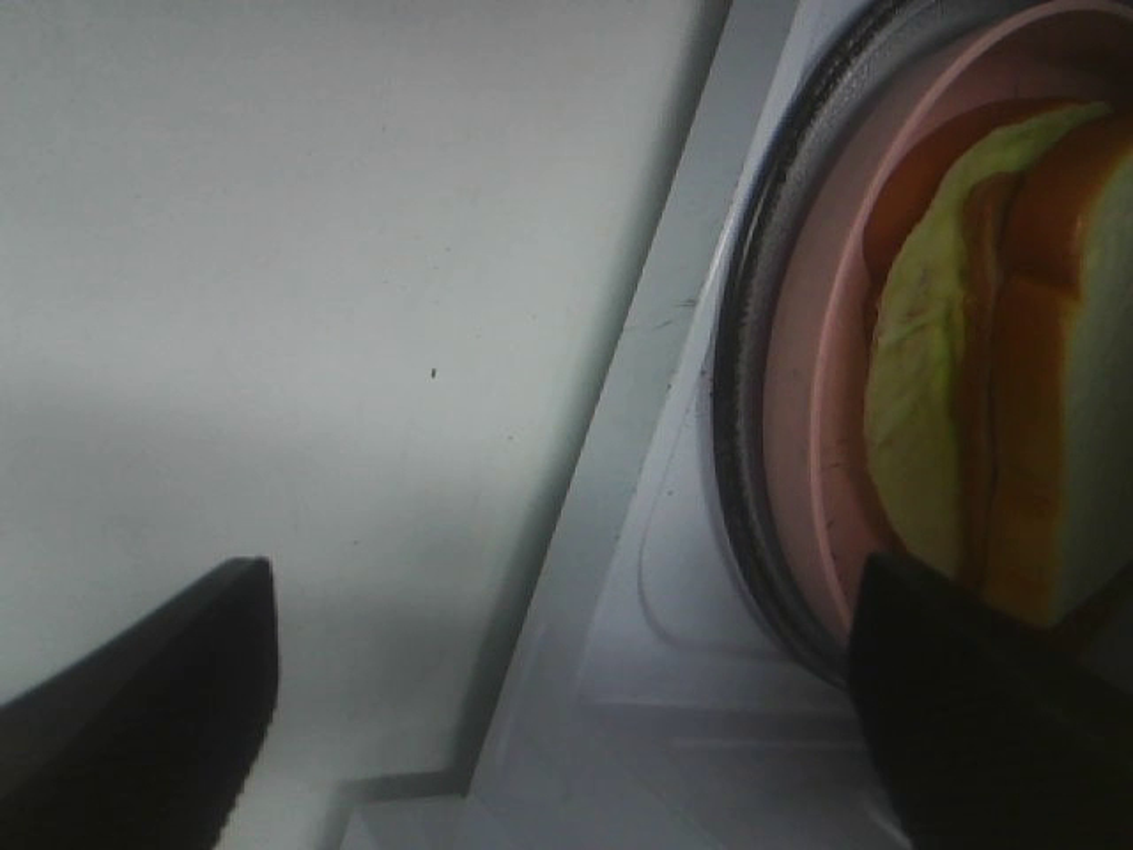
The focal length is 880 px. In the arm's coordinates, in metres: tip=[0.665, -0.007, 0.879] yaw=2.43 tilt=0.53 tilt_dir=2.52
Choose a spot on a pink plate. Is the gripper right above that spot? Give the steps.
Pink plate: at (1064, 48)
Where the gripper would land: (296, 368)
Gap right in the picture ≈ 0.210 m
Gap up in the picture ≈ 0.082 m
Picture right, in the arm's axes = (cos(yaw), sin(yaw)) = (cos(2.43), sin(2.43)) = (-0.757, 0.653)
Picture up, in the arm's axes = (-sin(yaw), cos(yaw)) = (-0.653, -0.757)
Move = gap right × picture right + gap up × picture up = 0.210 × (-0.757, 0.653) + 0.082 × (-0.653, -0.757) = (-0.213, 0.075) m
Target = tip + move = (0.665, -0.007) + (-0.213, 0.075) = (0.452, 0.068) m
Length of the move = √((-0.213)² + 0.075²) = 0.226 m
Lined up (within 0.02 m)? 0.226 ≥ 0.02, so no
